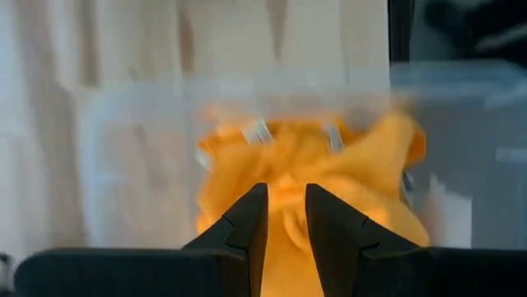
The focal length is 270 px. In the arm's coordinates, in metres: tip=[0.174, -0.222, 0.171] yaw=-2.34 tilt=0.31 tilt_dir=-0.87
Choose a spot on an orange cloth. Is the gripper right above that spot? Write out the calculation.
Orange cloth: pixel (282, 164)
Where the gripper would land: (274, 170)
Gap right in the image ≈ 0.006 m
Gap up in the image ≈ 0.004 m
Image right, in the arm's axes = (cos(yaw), sin(yaw)) = (cos(-2.34), sin(-2.34)) = (-0.696, -0.718)
Image up, in the arm's axes = (-sin(yaw), cos(yaw)) = (0.718, -0.696)
Move = gap right × image right + gap up × image up = 0.006 × (-0.696, -0.718) + 0.004 × (0.718, -0.696) = (-0.001, -0.007) m
New position = tip + move = (0.174, -0.222) + (-0.001, -0.007) = (0.173, -0.229) m
Length of the move = √((-0.001)² + (-0.007)²) = 0.007 m
Lined up (within 0.02 m)? 0.007 < 0.02, so yes
